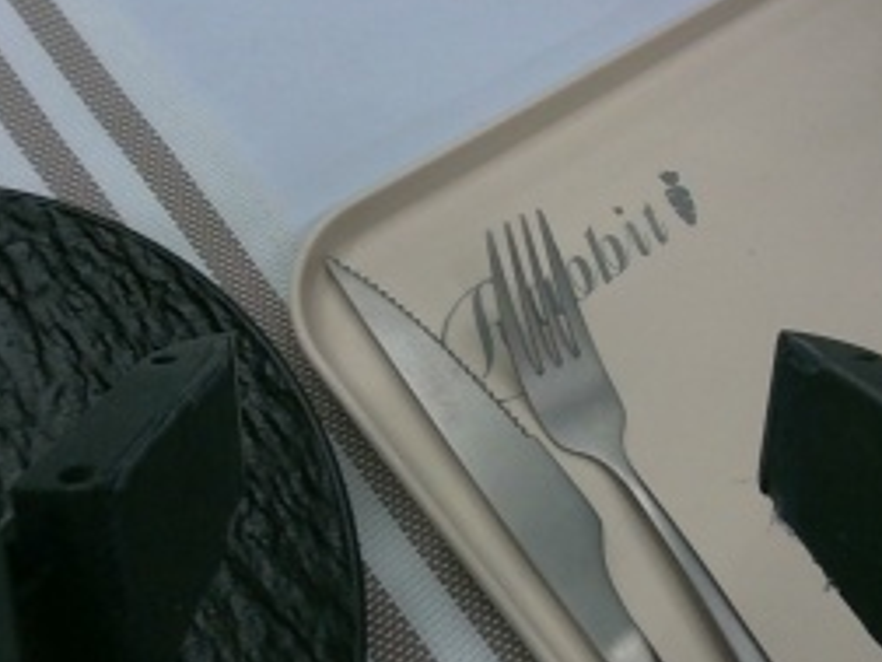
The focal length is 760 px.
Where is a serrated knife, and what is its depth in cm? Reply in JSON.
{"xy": [540, 506], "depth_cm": 18.8}
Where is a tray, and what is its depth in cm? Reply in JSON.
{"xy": [869, 162], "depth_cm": 25.6}
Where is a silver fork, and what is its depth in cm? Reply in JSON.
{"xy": [575, 404], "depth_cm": 20.3}
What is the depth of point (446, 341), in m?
0.206
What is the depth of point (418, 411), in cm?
19.6
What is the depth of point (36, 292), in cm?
18.1
